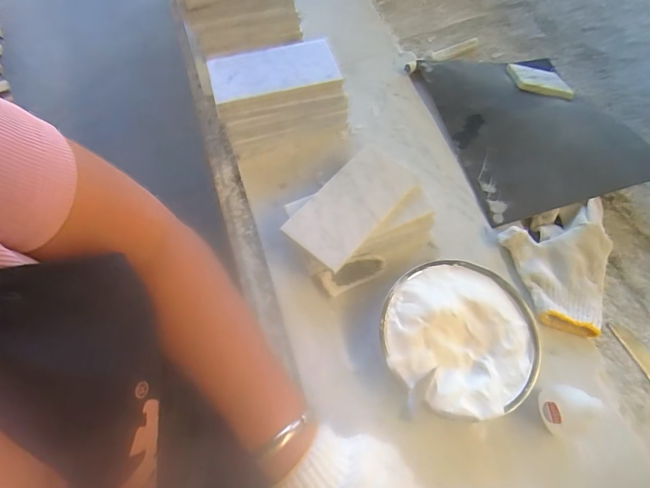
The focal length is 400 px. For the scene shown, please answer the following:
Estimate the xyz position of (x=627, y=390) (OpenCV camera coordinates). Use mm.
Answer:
(306, 148, 392)

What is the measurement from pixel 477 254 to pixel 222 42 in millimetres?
438

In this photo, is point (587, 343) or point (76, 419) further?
point (587, 343)

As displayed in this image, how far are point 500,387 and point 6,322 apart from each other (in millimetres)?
356

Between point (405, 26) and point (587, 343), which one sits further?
point (405, 26)

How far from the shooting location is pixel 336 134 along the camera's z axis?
51.1 cm

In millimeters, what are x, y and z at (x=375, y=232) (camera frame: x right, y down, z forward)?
(54, -13, 415)

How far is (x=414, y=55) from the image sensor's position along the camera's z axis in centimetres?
55.9

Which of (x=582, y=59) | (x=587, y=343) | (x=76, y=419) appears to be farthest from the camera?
(x=582, y=59)

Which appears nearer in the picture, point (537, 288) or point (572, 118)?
point (537, 288)

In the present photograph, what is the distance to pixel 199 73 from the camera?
56.0cm

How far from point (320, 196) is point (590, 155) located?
319 millimetres

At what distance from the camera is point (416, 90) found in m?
0.539

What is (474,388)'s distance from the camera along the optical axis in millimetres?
353

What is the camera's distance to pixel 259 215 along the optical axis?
47.4 centimetres

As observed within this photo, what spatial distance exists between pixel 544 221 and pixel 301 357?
0.320 metres

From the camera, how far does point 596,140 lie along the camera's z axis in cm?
46.6

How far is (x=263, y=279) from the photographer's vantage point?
0.447 metres

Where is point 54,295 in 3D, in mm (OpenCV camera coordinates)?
(-133, 25, 200)

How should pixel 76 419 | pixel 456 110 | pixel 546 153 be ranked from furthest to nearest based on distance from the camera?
pixel 456 110 → pixel 546 153 → pixel 76 419

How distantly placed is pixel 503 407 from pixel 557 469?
8.1 centimetres

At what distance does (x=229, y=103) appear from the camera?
0.444m

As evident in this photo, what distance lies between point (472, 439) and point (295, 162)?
35.6 centimetres
